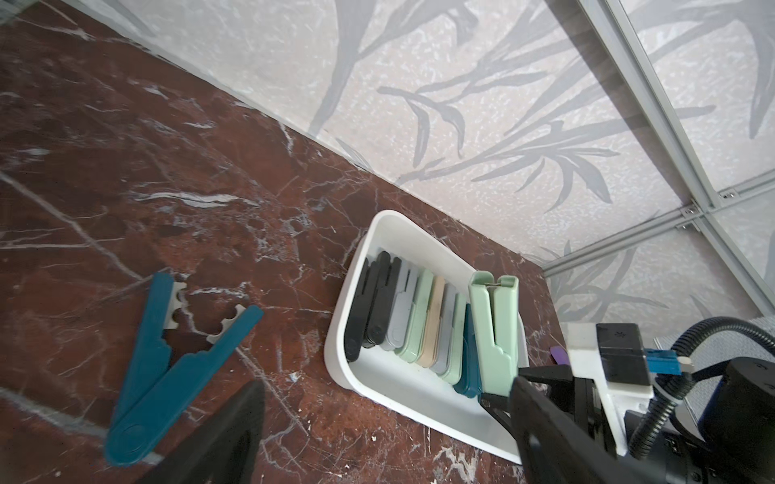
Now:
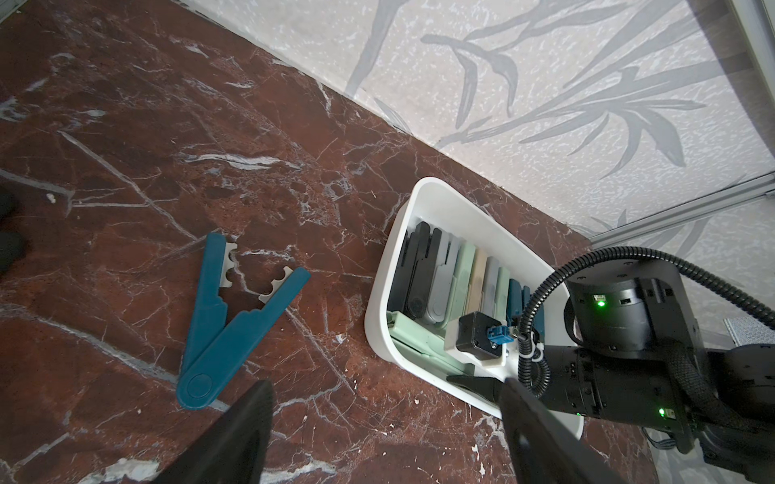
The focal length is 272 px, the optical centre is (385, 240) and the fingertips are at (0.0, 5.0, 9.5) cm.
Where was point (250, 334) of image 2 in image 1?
[195, 377]
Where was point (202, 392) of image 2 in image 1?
[135, 445]
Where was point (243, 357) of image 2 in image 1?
[186, 402]
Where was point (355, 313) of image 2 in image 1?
[311, 349]
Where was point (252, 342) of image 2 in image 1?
[197, 385]
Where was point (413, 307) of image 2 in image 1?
[373, 334]
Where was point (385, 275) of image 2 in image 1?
[344, 302]
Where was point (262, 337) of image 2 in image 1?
[208, 380]
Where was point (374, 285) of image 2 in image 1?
[333, 317]
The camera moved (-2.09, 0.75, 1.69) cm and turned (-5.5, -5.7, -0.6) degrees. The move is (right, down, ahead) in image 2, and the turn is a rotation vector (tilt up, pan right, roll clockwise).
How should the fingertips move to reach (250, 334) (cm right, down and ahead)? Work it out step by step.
In image 1: (195, 377)
Lens distortion: small, but non-square pixels can throw off triangulation
Depth ≈ 24.5 cm
Right of the camera ≈ -12.2 cm
Down from the camera ≈ 7.9 cm
From the fingertips = (right, down, depth) - fingertips = (-12.2, 7.9, 24.5) - (0.0, 5.0, 9.5) = (-12.2, 2.9, 15.0) cm
Between the fingers? no
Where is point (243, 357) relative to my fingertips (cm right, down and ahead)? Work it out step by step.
In image 1: (186, 402)
Lens distortion: small, but non-square pixels can throw off triangulation
Depth ≈ 23.6 cm
Right of the camera ≈ -12.4 cm
Down from the camera ≈ 9.5 cm
From the fingertips = (right, down, depth) - fingertips = (-12.4, 9.5, 23.6) - (0.0, 5.0, 9.5) = (-12.4, 4.5, 14.1) cm
Between the fingers? no
